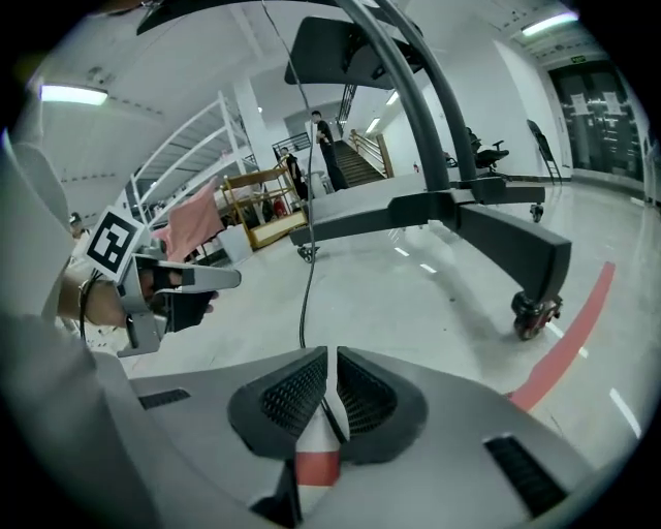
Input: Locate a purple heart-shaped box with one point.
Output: not in this picture
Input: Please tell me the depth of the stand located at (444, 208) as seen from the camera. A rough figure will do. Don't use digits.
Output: twenty-four centimetres
